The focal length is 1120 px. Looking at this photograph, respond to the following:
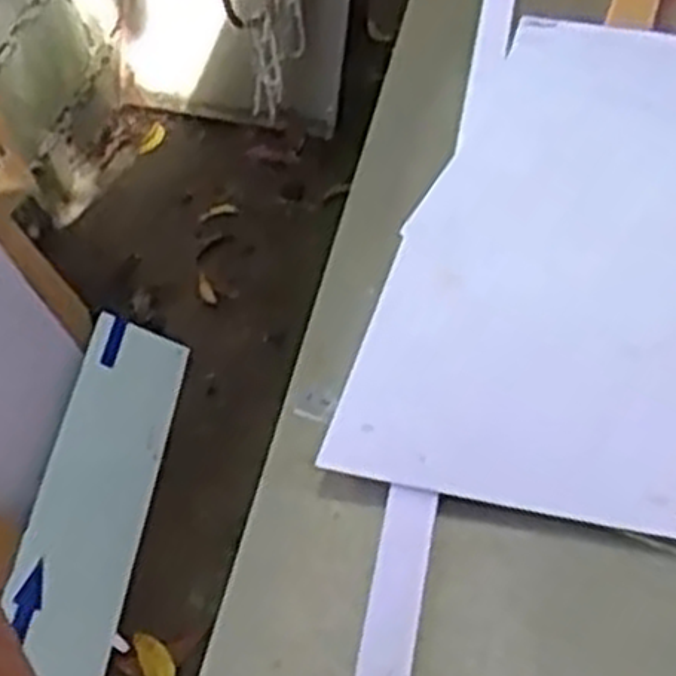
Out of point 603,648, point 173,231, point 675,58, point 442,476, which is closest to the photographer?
point 603,648

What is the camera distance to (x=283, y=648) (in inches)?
22.59

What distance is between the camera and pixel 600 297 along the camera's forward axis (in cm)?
79.8

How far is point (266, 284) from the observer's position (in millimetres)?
1972

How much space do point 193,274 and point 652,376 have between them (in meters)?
1.341

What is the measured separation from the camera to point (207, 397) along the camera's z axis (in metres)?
1.781

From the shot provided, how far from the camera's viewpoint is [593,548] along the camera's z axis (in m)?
0.629

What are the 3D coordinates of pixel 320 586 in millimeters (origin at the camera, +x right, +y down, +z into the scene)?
(-10, 137, 608)

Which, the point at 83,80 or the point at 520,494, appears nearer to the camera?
the point at 520,494

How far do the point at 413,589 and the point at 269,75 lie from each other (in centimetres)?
154.4

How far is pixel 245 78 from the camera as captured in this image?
212.4cm

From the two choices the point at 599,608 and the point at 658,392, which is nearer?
the point at 599,608

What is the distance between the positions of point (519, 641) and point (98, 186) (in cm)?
172.1

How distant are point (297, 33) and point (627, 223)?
1.347 meters

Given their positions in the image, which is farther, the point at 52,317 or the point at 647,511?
the point at 52,317

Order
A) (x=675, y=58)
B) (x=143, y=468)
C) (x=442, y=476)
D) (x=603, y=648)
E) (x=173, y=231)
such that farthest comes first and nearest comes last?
(x=173, y=231)
(x=143, y=468)
(x=675, y=58)
(x=442, y=476)
(x=603, y=648)

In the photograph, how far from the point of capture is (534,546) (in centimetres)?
62.8

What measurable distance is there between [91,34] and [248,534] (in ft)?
5.560

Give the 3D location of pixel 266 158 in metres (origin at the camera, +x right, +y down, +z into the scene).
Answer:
(-0.131, -0.328, 2.103)

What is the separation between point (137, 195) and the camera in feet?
6.940

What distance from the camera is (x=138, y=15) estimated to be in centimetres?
222.2

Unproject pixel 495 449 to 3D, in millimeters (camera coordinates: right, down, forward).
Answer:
(92, 65, 649)

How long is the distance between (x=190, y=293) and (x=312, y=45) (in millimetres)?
560
